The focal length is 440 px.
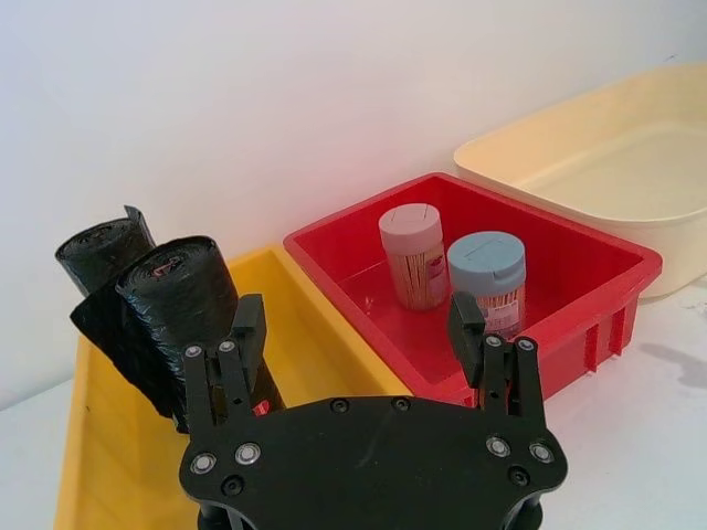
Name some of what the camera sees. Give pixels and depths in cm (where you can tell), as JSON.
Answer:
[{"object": "yellow bin", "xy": [322, 353]}, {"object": "plain black roll", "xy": [98, 251], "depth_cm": 24.9}, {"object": "garbage bag", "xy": [176, 297], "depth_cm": 19.2}]

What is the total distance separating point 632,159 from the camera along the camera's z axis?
0.558m

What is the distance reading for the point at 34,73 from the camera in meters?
0.335

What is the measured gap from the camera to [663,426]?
0.277m

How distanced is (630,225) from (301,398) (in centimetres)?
27.8

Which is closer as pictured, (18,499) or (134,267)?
(134,267)

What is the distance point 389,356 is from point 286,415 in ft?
0.507

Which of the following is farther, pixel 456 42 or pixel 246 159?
pixel 456 42

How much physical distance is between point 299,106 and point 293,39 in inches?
2.43

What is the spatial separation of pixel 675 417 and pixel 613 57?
21.25 inches

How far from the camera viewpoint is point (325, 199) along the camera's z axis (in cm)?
49.3

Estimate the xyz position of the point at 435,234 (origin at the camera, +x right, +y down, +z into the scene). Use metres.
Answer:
(0.070, -0.027, 0.367)

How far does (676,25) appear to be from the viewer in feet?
2.141

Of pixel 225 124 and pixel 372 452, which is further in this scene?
pixel 225 124

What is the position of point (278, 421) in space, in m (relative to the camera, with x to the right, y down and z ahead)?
(-0.018, 0.039, 0.109)

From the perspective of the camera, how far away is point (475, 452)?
3.97 inches

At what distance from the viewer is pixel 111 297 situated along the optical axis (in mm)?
197

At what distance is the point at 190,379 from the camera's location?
13.9 centimetres
